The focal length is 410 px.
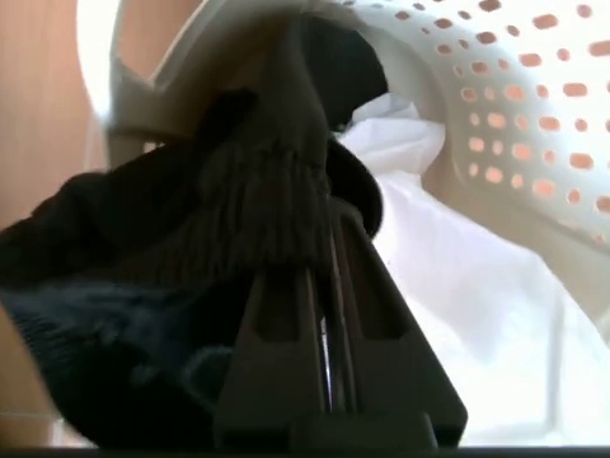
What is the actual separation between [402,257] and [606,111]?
0.223 meters

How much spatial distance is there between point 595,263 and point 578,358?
135 millimetres

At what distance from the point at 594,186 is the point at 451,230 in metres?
0.153

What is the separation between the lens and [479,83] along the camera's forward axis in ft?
1.486

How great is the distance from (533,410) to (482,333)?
0.053 meters

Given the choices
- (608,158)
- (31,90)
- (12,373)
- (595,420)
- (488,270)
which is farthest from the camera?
(12,373)

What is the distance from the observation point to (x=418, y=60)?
476mm

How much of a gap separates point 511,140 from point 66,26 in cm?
50.2

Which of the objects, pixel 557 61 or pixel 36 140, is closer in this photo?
pixel 557 61

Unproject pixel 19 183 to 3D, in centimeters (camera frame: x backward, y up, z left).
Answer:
(-47.9, 5.4, 34.4)

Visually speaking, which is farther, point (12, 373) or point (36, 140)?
point (12, 373)

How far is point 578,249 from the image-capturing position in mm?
386

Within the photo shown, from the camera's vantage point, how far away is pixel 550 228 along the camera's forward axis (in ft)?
1.350

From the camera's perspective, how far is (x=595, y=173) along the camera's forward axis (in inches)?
15.22

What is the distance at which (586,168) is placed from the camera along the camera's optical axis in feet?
1.290

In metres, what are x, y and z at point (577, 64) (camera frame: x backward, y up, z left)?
(-0.364, 0.141, -0.233)

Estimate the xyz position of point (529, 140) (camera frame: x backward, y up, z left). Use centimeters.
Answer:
(-43.6, 9.1, -23.1)

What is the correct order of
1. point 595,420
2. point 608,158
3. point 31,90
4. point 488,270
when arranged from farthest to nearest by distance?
point 31,90
point 608,158
point 488,270
point 595,420

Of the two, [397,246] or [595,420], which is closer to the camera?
[595,420]

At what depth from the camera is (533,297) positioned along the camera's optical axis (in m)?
0.305

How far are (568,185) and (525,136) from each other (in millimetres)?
67

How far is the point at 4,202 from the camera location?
48.1 centimetres

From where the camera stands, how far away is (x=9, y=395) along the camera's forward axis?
55.0cm
